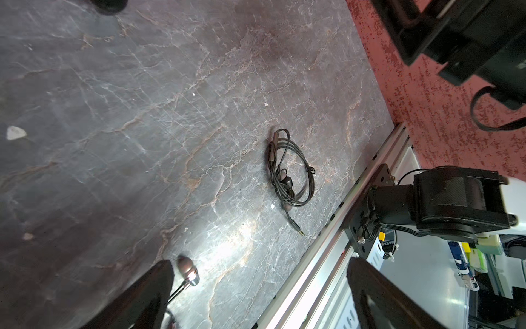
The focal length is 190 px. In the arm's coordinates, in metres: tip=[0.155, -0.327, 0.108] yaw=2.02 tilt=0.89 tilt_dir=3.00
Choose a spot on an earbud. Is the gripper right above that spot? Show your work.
Earbud: pixel (186, 271)
Spot straight below the gripper: (201, 241)
Error right in the picture ≈ -0.012 m
Error up in the picture ≈ -0.022 m
Picture right, in the arm's axes = (cos(yaw), sin(yaw)) = (cos(2.02), sin(2.02)) = (-0.434, 0.901)
Picture up, in the arm's axes = (-sin(yaw), cos(yaw)) = (-0.901, -0.434)
Move = error right · picture right + error up · picture up = -0.012 · (-0.434, 0.901) + (-0.022) · (-0.901, -0.434) = (0.025, -0.001) m
New position = tip + move = (0.155, -0.327) + (0.025, -0.001) = (0.180, -0.328) m
Length of the move = √(0.025² + (-0.001)²) = 0.025 m
Lined up (within 0.02 m)? 0.025 ≥ 0.02, so no
